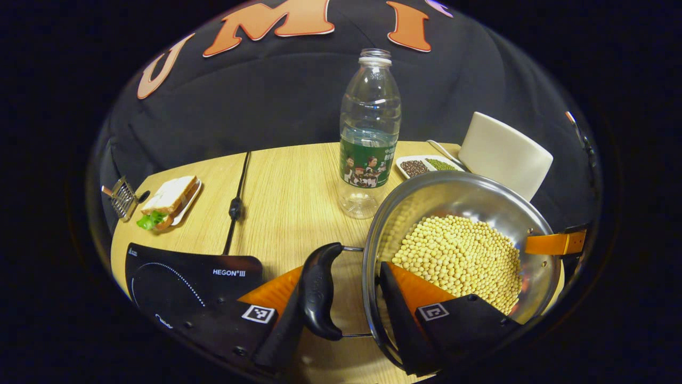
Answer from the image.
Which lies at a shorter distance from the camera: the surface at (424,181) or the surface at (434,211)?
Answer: The surface at (424,181).
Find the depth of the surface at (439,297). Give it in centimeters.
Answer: 7.3 cm.
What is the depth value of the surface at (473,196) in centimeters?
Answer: 19.0 cm.
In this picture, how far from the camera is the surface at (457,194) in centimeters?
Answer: 19.3 cm.
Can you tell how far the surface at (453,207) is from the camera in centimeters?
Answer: 20.4 cm.
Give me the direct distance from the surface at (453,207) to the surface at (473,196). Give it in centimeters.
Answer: 3.9 cm.
